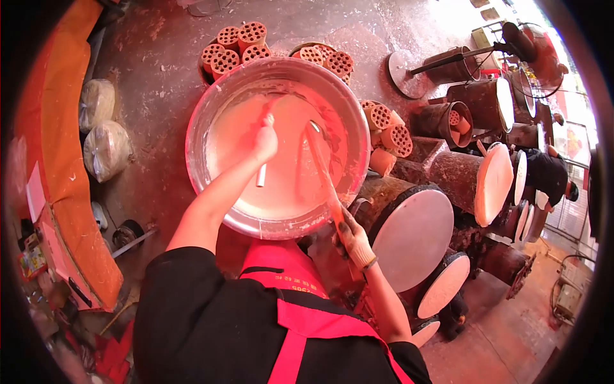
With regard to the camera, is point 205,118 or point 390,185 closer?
point 205,118

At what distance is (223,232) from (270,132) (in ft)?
3.01

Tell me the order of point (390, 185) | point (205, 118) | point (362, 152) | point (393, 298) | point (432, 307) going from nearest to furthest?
point (393, 298) < point (205, 118) < point (362, 152) < point (390, 185) < point (432, 307)

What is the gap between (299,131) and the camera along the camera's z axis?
62.2cm

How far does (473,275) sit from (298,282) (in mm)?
2386

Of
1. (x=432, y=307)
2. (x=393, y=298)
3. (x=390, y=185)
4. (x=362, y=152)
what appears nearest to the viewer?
(x=393, y=298)

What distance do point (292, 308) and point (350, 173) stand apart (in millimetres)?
471

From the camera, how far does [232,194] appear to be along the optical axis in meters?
0.35

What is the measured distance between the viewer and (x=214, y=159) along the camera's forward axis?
58.5cm

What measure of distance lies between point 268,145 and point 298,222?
275 millimetres

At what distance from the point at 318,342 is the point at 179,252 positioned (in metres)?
0.19

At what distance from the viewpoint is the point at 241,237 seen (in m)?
1.24

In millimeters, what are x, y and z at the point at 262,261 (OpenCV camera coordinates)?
(-117, 188, 519)

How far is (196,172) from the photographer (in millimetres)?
491

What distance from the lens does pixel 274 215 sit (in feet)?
2.26

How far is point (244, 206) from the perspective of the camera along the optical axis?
64.3 cm

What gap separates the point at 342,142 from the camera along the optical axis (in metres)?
0.65

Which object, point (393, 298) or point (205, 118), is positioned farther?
point (205, 118)

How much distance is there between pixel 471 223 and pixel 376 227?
1.75 metres

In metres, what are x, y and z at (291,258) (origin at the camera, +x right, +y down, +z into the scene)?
(-0.038, 0.190, 0.562)

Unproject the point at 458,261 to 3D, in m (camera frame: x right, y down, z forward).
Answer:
(0.723, 0.315, 0.664)

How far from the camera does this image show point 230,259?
50.03 inches

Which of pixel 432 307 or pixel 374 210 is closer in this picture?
pixel 374 210
